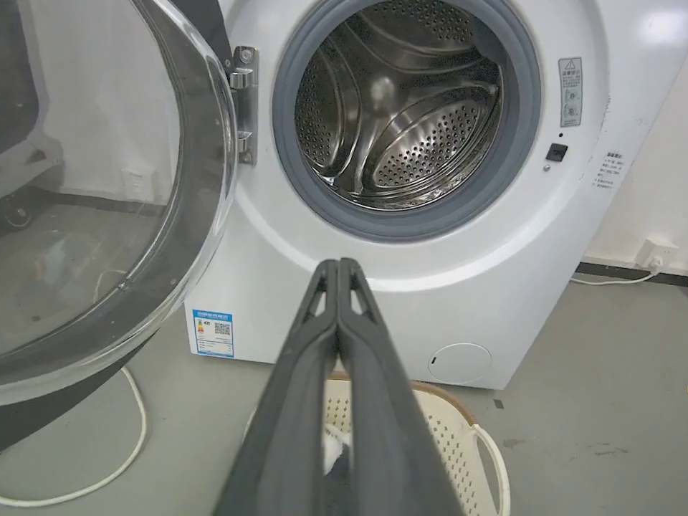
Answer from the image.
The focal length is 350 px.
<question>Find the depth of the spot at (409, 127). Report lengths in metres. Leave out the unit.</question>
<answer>0.785</answer>
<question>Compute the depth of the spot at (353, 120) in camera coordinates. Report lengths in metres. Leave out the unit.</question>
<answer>0.784</answer>
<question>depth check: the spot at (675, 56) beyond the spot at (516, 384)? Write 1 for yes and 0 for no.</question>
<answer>0</answer>
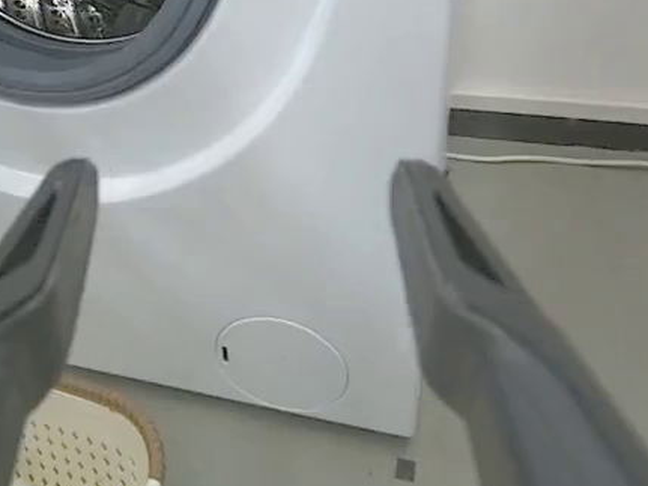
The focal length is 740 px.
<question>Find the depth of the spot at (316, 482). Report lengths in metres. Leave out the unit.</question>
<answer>0.662</answer>
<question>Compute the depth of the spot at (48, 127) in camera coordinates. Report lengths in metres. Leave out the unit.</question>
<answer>0.547</answer>
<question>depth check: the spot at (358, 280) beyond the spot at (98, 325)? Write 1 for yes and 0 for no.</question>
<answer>0</answer>
